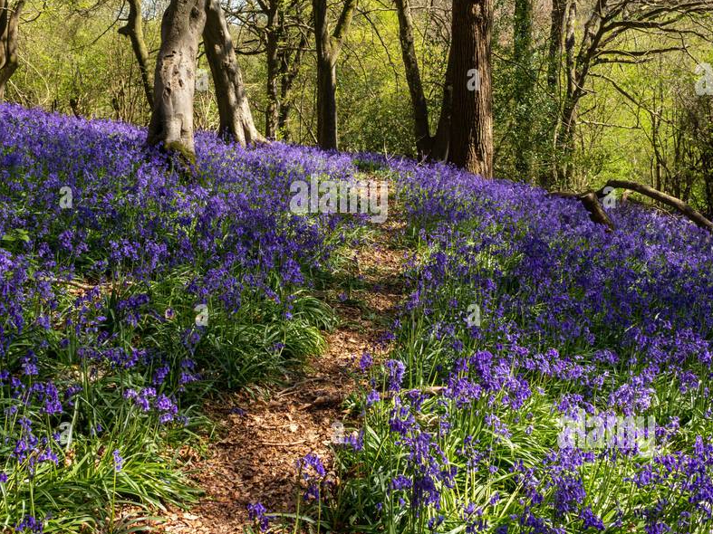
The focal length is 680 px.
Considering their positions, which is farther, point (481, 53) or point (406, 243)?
point (481, 53)

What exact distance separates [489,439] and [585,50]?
18273mm

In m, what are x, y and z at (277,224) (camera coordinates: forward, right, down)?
(6.17, -0.72, -0.39)

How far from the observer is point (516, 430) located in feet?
12.4

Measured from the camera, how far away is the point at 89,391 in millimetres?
3426

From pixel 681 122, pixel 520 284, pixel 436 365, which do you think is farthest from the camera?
pixel 681 122

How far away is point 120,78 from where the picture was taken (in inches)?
1396

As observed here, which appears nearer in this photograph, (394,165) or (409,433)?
(409,433)

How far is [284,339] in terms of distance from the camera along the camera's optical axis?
4625mm

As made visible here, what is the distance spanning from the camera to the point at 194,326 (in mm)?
3979

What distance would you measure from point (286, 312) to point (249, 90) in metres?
34.0

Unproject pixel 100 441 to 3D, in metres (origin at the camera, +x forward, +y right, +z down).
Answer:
(3.17, -1.19, 0.81)

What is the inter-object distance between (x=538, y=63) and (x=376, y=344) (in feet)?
45.3

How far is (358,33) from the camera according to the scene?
105 feet

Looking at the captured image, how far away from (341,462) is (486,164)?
965 cm

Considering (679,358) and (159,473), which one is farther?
(679,358)

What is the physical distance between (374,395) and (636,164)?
28.0 m

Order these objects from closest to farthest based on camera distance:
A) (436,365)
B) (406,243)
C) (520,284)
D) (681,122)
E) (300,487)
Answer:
1. (300,487)
2. (436,365)
3. (520,284)
4. (406,243)
5. (681,122)

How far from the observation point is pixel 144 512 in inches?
122

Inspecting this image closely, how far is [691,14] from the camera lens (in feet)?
50.4

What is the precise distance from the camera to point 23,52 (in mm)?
25094

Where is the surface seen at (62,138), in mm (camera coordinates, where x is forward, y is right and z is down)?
(7432, -3276, -1437)

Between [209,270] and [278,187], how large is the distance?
10.2 ft
